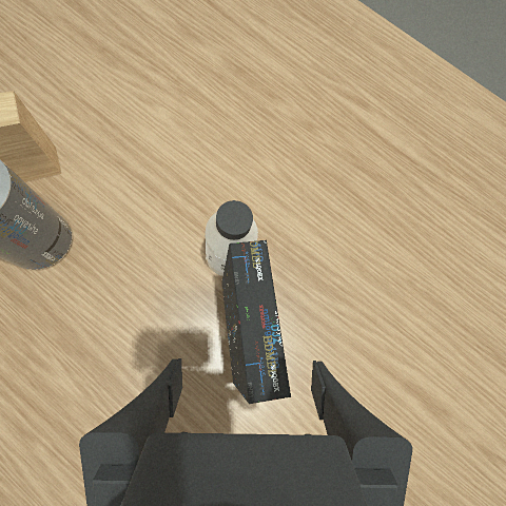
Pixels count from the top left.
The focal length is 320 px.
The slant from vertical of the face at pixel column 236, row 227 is 90 degrees.
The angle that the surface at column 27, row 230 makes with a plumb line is 0 degrees.
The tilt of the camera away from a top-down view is 19 degrees.
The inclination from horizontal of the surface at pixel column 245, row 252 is 0 degrees.
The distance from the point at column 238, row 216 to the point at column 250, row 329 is 9.4 cm.
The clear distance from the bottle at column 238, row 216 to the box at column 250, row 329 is 0.6 cm.
